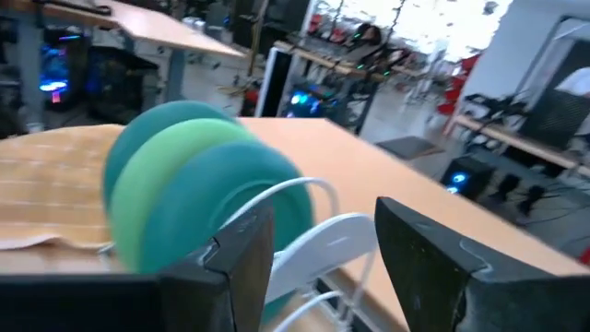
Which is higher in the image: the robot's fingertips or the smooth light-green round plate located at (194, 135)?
The smooth light-green round plate located at (194, 135)
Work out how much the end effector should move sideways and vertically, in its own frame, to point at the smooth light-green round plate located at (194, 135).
Left: 0.133 meters, down: 0.038 meters
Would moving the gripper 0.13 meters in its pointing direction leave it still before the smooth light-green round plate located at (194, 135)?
Yes
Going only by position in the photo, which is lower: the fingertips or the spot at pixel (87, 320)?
The spot at pixel (87, 320)
